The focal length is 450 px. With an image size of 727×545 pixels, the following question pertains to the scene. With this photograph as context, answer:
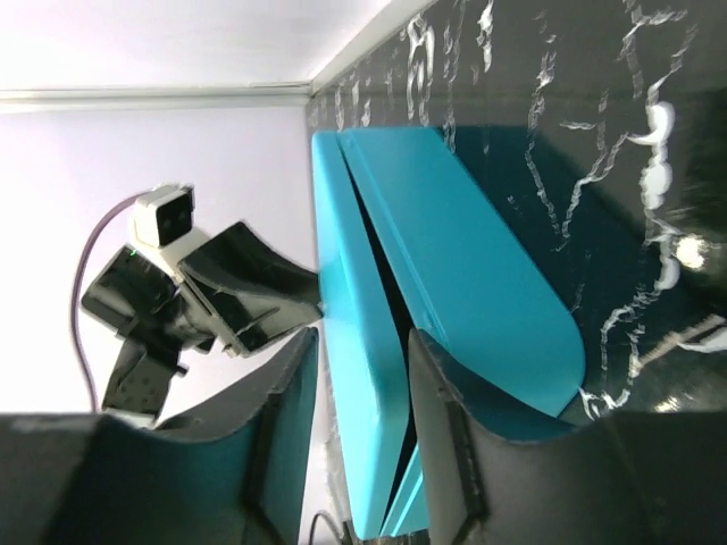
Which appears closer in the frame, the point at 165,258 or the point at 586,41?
the point at 586,41

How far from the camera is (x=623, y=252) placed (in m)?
0.139

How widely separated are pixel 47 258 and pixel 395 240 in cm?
78.9

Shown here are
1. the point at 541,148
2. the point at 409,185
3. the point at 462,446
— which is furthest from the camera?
the point at 409,185

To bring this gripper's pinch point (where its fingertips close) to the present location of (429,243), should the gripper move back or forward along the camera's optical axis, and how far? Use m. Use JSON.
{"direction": "forward", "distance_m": 0.033}

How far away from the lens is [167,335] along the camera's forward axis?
0.443 meters

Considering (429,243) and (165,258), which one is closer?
(429,243)

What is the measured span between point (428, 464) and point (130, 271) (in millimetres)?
390

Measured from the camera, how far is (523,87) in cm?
17.8

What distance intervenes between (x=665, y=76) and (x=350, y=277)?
117 mm

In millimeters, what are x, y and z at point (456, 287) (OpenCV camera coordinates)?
(33, 4, 165)

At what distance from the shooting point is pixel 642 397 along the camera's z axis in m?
0.138

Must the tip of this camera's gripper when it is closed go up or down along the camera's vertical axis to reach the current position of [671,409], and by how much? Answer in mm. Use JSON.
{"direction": "down", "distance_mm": 20}

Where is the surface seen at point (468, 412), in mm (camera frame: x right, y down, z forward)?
(17, 23, 74)

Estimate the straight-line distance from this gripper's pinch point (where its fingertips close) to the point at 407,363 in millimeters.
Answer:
18

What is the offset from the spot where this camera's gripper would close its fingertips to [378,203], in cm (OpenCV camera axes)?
(0.7, -5.3, 5.7)

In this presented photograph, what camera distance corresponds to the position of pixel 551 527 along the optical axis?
0.042m

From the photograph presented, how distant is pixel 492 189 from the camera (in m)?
0.209

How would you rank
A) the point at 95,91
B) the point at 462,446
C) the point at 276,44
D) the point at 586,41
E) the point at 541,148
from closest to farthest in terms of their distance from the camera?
the point at 462,446 < the point at 586,41 < the point at 541,148 < the point at 276,44 < the point at 95,91

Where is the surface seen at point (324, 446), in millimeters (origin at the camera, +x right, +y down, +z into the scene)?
(-98, 379, 991)

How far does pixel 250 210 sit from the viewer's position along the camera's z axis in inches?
32.09

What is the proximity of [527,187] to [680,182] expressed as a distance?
0.068m

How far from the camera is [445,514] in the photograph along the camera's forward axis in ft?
0.256

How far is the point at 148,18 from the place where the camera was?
359 mm

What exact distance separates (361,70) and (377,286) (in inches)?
11.54

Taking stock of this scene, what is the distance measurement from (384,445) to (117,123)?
768mm

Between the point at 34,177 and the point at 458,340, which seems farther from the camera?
the point at 34,177
